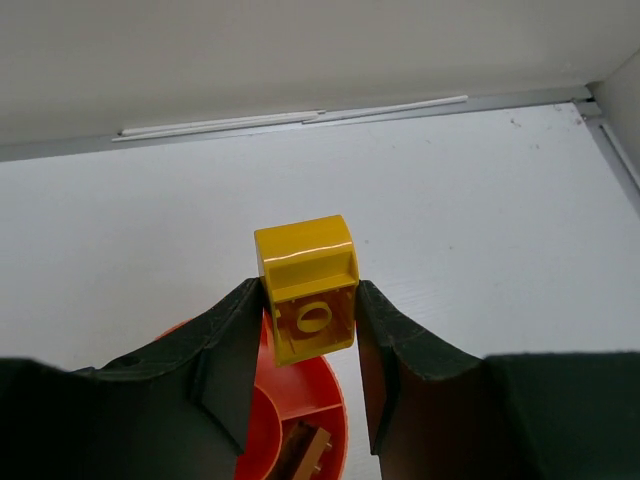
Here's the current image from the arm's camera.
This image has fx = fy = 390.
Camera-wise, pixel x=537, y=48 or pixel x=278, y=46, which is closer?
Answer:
pixel x=278, y=46
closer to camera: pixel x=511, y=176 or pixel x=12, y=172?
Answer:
pixel x=12, y=172
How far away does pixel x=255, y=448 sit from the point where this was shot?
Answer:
225mm
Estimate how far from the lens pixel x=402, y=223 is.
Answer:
420mm
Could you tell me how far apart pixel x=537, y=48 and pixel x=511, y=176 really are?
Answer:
160mm
